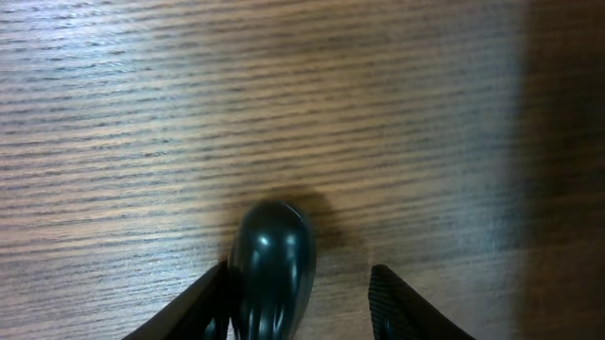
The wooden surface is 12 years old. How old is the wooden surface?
12 years old
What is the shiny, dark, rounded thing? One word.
Handle
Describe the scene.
A shiny dark object with a rounded end lies on a brown wood-grain surface, at the bottom of the view. Black gripper fingertips are on either side of it. The right side of the photo is dark beyond the edge of the surface.
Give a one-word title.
Grasping
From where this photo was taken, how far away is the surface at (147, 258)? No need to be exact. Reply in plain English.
Looking through the camera, the surface at (147, 258) is about 10 centimeters away.
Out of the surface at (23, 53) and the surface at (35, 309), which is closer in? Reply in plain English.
Comparing the surface at (23, 53) and the surface at (35, 309), the smaller distance from the camera belongs to the surface at (23, 53).
